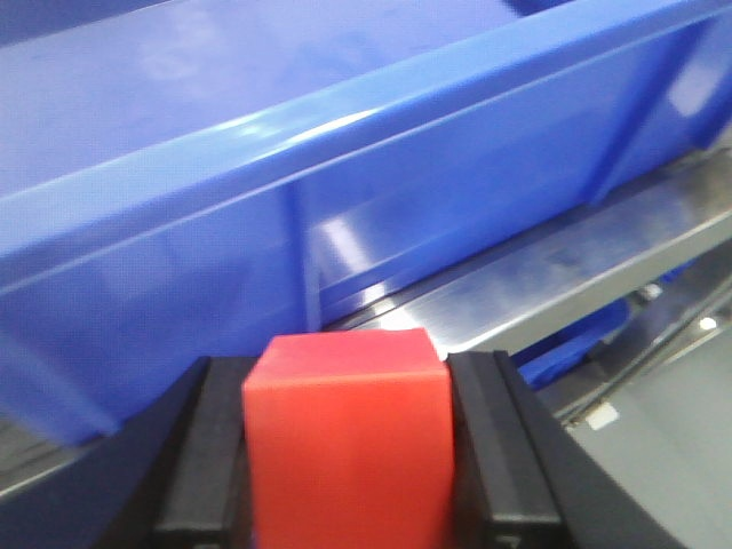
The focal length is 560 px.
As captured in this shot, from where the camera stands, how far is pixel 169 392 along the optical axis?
0.324 ft

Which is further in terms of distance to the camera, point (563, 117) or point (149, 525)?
point (563, 117)

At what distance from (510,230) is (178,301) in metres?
0.189

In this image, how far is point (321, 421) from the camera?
0.093 metres

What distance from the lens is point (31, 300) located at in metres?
0.175

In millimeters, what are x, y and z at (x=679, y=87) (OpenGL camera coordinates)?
(167, 84, -291)

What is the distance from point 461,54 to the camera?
178 millimetres

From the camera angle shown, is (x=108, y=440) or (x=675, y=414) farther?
(x=675, y=414)

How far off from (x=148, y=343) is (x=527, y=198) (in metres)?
0.199

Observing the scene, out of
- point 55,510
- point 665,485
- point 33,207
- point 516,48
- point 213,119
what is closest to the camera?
point 55,510

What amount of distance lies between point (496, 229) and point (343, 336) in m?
0.204

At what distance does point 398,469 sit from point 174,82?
0.367 meters

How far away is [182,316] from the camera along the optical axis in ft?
0.737

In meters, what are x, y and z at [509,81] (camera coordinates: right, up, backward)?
(0.050, 0.054, -0.181)

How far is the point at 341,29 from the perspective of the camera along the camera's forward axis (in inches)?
17.21

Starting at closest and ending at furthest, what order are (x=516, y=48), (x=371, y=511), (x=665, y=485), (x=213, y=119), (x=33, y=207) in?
(x=371, y=511) < (x=33, y=207) < (x=516, y=48) < (x=213, y=119) < (x=665, y=485)

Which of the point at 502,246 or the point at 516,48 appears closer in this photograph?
the point at 516,48

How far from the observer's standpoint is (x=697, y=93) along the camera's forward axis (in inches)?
12.24

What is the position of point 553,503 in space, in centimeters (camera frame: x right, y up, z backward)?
(2.6, -3.3, -7.5)

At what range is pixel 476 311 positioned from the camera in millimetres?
295

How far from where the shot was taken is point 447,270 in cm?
31.5

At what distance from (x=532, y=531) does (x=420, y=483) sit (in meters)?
0.026

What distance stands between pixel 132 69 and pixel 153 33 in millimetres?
40
